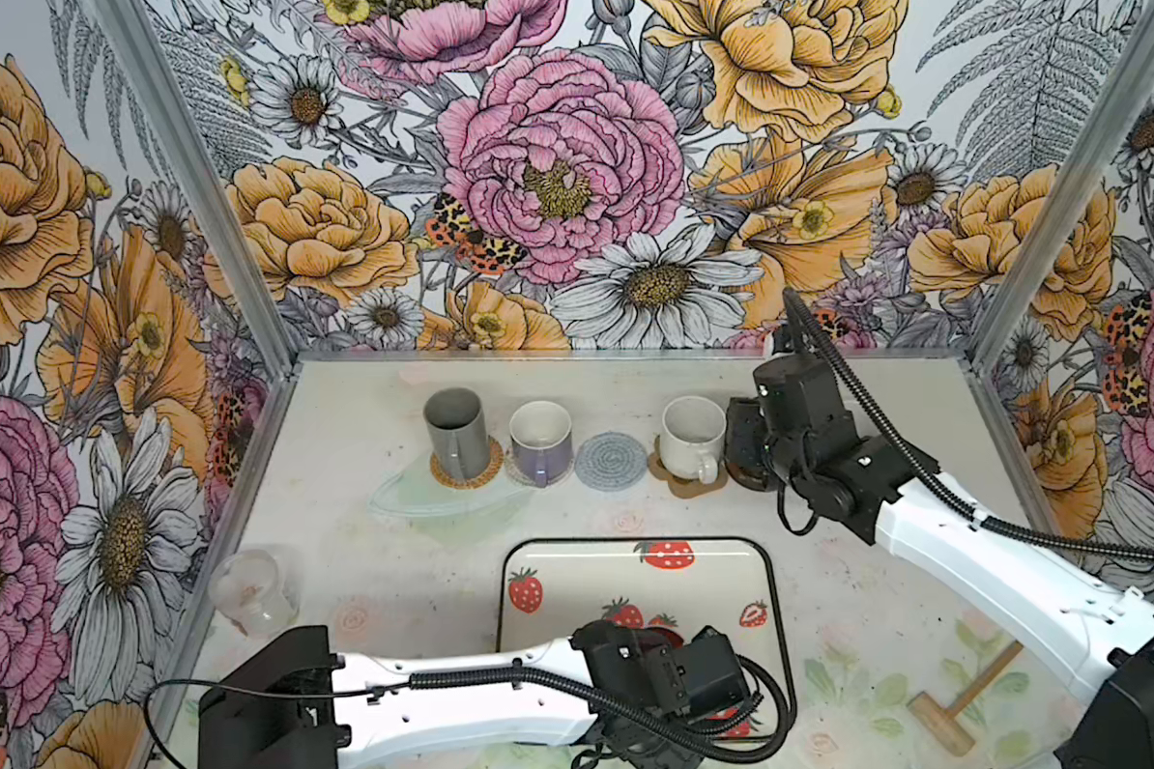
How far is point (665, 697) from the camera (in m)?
0.584
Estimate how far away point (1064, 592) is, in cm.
47.8
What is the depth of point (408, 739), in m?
0.457
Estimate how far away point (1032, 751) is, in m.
0.832
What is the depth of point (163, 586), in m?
0.946
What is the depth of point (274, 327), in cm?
121.1
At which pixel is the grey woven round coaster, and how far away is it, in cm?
(611, 460), 110.2 cm
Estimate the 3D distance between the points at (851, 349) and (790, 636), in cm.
59.6
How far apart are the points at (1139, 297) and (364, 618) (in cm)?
106.5
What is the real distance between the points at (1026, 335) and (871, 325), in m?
0.236
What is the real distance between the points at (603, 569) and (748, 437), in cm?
33.3
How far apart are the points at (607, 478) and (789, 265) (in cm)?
44.6
